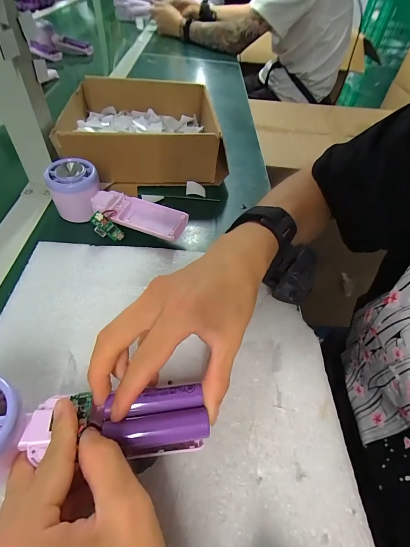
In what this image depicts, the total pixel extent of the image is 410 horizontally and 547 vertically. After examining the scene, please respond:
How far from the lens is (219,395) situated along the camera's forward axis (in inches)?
7.51

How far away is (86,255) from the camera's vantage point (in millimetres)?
301

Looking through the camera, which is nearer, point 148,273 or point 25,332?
point 25,332

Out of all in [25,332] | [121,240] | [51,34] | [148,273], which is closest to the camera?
[25,332]

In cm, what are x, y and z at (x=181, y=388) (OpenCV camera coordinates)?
(-1.6, 7.9, 19.6)

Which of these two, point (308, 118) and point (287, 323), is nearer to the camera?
point (287, 323)

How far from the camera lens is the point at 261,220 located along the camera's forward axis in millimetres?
254

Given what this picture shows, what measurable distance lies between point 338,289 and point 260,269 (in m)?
0.89

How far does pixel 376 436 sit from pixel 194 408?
0.20 metres

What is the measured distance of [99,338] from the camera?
0.18m

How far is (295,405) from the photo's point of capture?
0.717 feet

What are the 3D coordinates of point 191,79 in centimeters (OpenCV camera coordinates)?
(-3.9, -56.9, 83.5)

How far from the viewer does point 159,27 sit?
1033 mm

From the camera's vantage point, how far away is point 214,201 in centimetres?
39.7

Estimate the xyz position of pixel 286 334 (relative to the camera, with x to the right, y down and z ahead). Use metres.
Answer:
(0.075, 0.056, 0.260)

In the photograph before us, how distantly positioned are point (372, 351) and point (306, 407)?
96mm

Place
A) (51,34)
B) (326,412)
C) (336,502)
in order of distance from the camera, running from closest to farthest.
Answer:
(336,502)
(326,412)
(51,34)

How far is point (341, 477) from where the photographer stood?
193 mm

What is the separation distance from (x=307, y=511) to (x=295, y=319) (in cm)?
14.3

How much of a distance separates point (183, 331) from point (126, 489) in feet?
0.26

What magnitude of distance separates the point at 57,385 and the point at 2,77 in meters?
0.32

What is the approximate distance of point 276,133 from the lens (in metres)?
0.74
